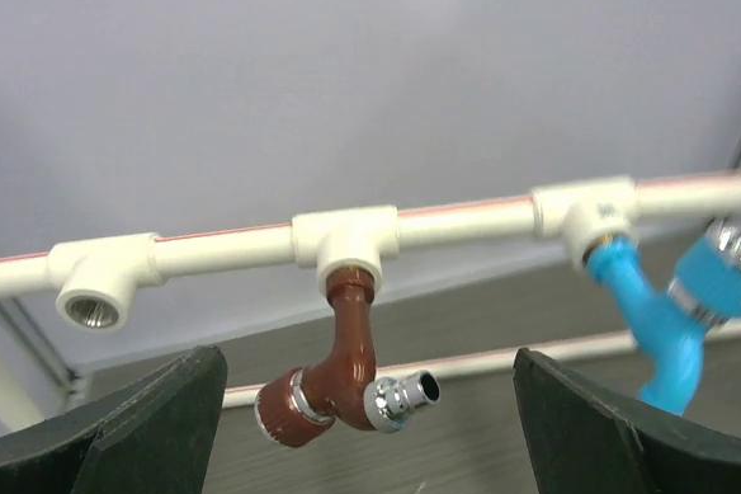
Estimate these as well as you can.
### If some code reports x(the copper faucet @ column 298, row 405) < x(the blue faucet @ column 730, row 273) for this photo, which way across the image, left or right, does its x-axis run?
right

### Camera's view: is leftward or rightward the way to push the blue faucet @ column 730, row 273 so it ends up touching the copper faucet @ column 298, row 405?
leftward

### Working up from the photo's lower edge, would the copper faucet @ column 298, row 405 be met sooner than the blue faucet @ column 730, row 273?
yes

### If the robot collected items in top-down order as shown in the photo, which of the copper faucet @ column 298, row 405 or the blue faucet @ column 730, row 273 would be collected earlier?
the blue faucet

